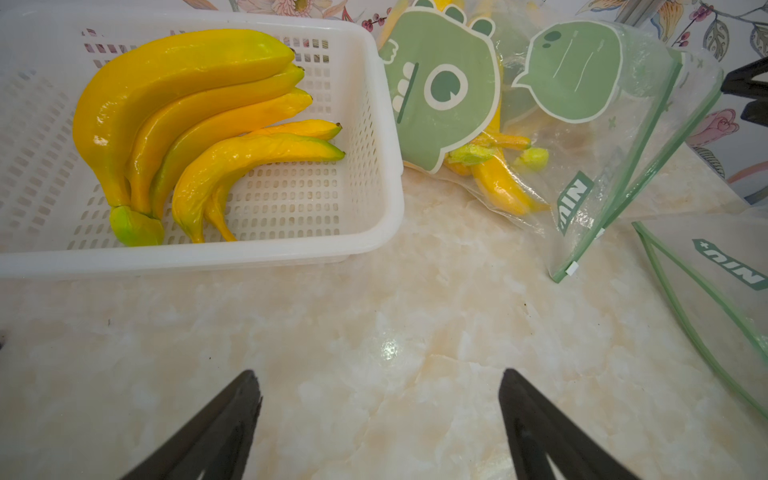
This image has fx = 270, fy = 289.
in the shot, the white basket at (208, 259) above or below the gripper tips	above
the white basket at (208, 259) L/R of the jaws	left
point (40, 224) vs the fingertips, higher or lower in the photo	higher
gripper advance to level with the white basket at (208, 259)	3.0 inches
